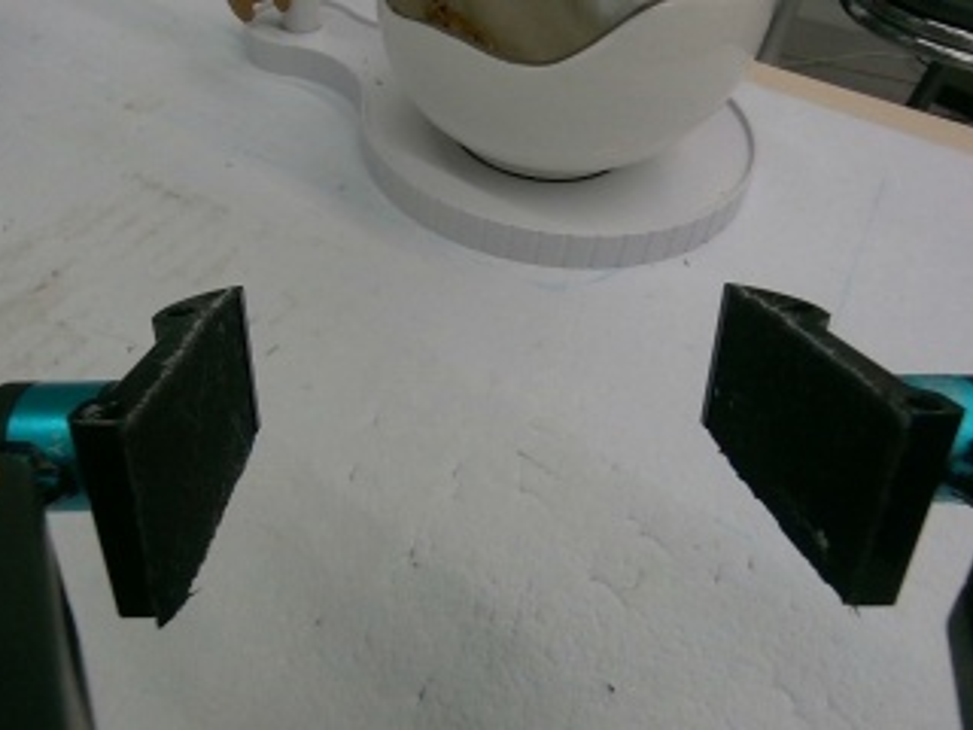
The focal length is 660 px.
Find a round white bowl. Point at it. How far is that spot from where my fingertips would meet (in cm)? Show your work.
Where the fingertips would meet: pixel (479, 415), depth ≈ 11.2 cm
Round white bowl: pixel (573, 117), depth ≈ 20.9 cm
Forward = object depth - fingertip depth = 20.9 - 11.2 = 9.7 cm
Right of the fingertips ≈ 3.8 cm
Down from the fingertips ≈ -8.7 cm
Distance = √(forward² + right² + down²) = √(9.7² + 3.8² + (-8.7)²) = 13.6 cm
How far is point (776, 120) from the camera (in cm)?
31.8
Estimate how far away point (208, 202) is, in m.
0.256
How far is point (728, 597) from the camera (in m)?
0.164
